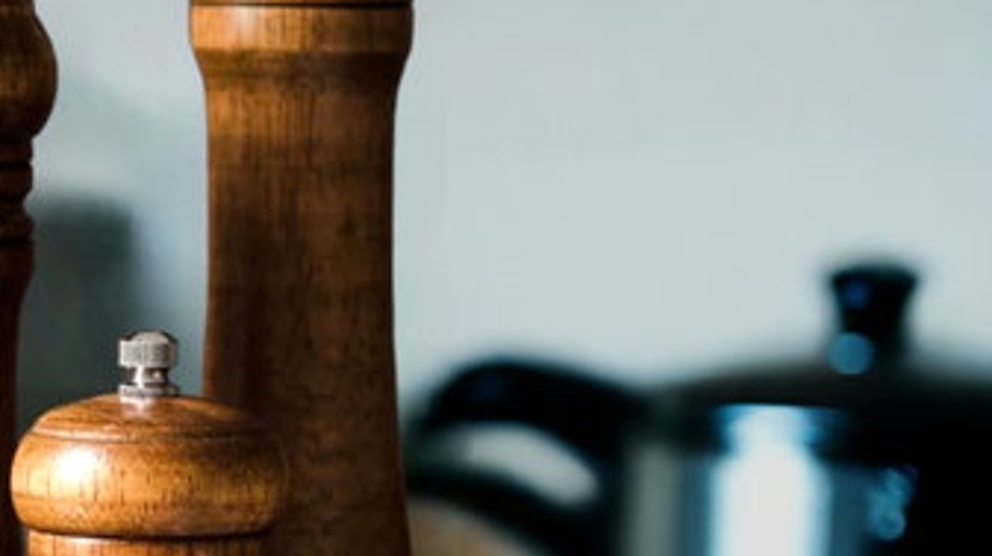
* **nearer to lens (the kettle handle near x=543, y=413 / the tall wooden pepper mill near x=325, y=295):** tall wooden pepper mill
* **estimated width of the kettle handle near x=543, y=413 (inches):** 3
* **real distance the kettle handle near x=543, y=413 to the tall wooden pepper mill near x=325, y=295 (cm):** 58
